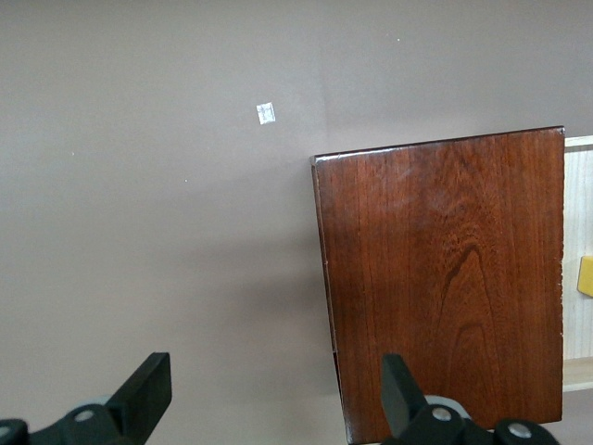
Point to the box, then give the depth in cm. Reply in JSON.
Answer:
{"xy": [445, 279], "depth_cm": 38.6}

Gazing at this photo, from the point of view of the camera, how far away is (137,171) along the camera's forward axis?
1.866 ft

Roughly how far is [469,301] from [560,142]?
0.617ft

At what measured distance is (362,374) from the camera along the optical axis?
404mm

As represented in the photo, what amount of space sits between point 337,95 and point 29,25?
0.470m

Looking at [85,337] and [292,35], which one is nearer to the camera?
[292,35]

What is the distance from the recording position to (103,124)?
55.5cm

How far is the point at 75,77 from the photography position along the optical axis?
0.543m

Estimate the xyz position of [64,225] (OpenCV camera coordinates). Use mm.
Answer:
(-385, -1, 583)

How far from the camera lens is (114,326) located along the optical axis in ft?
2.017

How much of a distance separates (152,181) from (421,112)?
0.437 metres

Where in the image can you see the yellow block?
[586,277]

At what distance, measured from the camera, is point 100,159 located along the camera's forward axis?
1.853 ft

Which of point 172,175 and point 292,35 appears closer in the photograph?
point 292,35

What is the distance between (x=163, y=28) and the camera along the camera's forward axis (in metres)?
0.532

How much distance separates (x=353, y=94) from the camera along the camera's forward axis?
551 millimetres

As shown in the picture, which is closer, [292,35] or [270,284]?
[292,35]

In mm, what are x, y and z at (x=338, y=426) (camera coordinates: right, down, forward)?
(71, 365, 650)

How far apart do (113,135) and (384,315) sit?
19.01 inches
